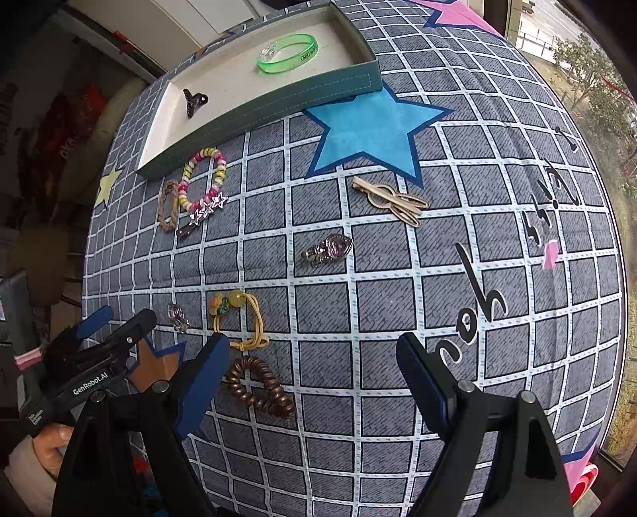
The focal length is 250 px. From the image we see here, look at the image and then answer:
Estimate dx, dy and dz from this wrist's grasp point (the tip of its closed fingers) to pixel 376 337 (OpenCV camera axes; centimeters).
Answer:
(4.1, 0.6, 2.1)

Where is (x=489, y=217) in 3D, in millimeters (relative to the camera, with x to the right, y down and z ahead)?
(122, -37, 133)

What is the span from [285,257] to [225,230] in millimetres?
64

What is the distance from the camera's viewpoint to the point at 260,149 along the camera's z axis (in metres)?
0.20

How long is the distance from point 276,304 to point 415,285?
9.7 centimetres

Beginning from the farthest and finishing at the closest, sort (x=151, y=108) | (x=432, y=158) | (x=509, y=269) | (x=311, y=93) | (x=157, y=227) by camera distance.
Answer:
(x=151, y=108), (x=157, y=227), (x=311, y=93), (x=432, y=158), (x=509, y=269)

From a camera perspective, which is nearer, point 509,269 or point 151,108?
point 509,269

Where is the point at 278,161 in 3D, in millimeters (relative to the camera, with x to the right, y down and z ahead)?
(-29, -95, 194)

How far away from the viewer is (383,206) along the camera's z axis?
0.522ft

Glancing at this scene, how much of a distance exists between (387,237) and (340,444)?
153 mm

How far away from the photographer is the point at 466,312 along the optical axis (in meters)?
0.13

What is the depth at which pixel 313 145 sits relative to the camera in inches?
7.25

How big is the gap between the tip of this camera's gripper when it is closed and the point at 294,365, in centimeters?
4.9

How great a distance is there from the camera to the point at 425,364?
0.08 m

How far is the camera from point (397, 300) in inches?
5.88

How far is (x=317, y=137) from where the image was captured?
0.18m

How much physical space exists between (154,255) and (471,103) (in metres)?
0.35

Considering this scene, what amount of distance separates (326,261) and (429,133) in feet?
0.43

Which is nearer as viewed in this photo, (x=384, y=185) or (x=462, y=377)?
(x=462, y=377)

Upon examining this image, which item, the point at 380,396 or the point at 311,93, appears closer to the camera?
the point at 380,396

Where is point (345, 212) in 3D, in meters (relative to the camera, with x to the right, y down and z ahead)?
(0.024, -0.042, 0.168)

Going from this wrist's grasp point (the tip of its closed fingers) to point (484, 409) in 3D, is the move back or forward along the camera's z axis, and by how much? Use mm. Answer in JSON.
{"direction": "back", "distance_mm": 75}

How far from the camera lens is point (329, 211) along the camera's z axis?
17.2 cm

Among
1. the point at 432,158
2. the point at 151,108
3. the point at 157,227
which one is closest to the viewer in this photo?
the point at 432,158

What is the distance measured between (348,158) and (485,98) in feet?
0.50

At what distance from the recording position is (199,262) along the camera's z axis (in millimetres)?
204

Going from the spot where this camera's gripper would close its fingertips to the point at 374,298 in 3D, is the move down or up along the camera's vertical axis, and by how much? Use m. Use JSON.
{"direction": "up", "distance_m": 0.019}
